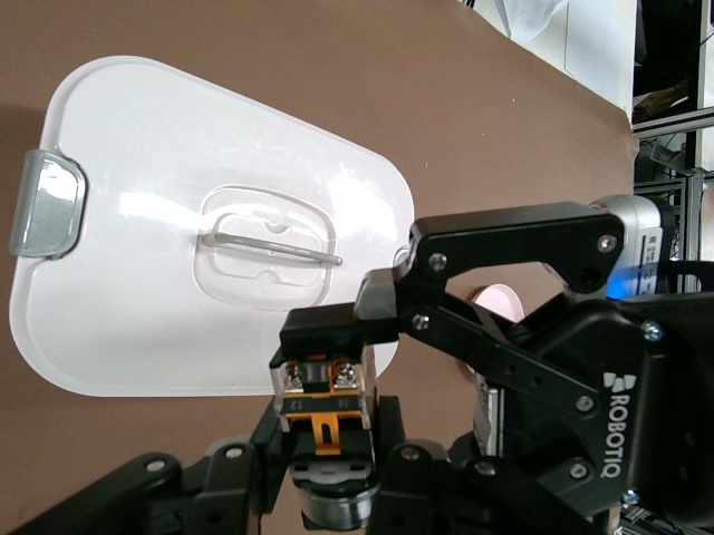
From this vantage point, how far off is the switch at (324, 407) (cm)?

Close to 12.3 centimeters.

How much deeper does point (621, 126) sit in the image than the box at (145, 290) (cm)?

By about 86.1 centimeters.

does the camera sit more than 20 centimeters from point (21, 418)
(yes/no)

Yes.

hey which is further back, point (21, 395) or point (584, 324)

Point (21, 395) is farther.

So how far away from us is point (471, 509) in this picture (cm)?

Close to 10.5 centimeters.

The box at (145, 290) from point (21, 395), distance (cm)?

That's roughly 19.7 centimeters.

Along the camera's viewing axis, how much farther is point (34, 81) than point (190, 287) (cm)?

Approximately 6.4 centimeters.

